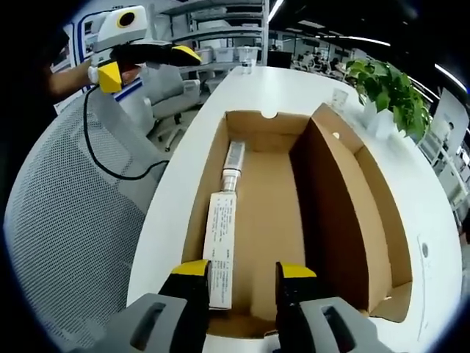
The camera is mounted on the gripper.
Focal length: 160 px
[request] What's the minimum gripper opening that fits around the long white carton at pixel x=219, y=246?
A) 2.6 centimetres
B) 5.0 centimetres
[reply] A)
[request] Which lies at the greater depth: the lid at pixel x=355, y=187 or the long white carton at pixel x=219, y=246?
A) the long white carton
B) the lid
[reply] B)
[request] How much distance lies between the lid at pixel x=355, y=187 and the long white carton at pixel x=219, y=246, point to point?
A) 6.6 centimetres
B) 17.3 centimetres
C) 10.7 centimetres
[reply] B)
